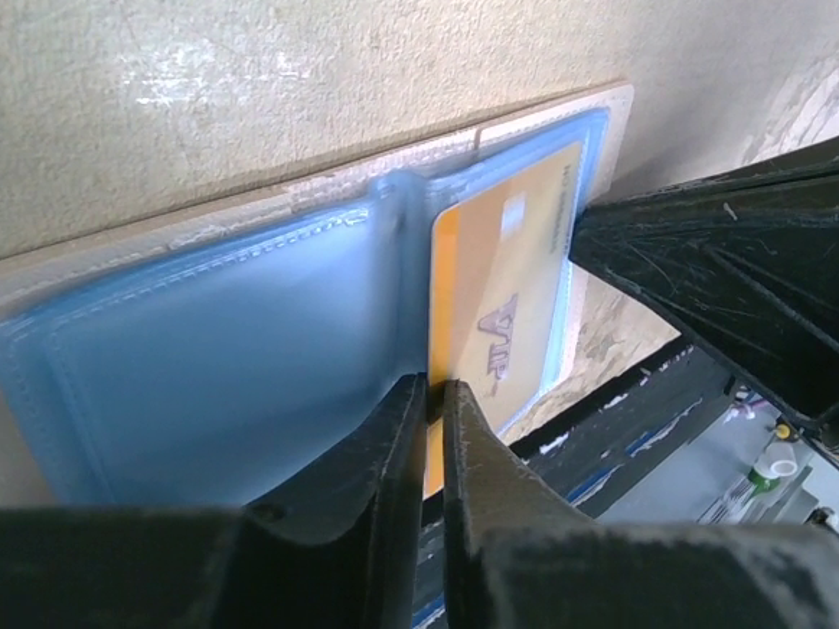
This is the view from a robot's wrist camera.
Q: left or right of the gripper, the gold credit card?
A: right
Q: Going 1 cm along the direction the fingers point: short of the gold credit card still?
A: Yes
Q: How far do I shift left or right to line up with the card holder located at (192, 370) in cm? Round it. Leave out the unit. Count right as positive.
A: -4
